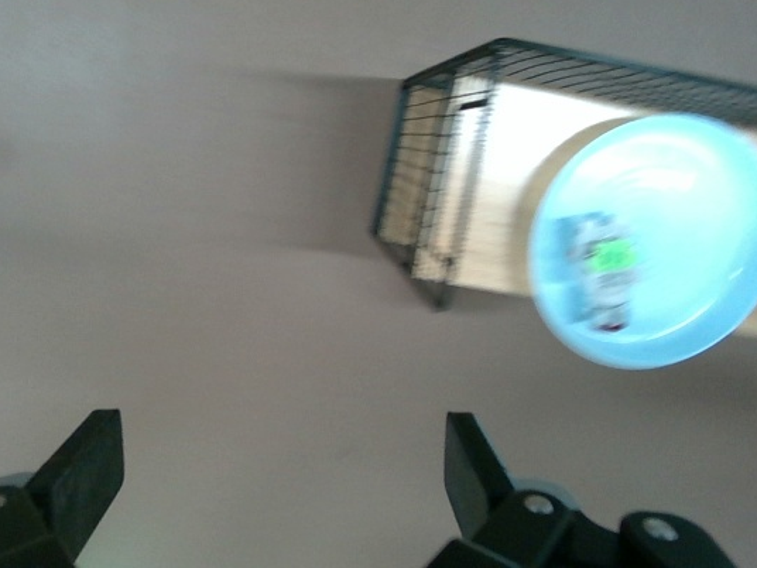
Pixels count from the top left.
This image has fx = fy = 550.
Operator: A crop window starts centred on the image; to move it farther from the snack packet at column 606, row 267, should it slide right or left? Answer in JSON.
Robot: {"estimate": "left"}
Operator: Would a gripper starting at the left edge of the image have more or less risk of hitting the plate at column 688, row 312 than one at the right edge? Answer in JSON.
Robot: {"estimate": "less"}
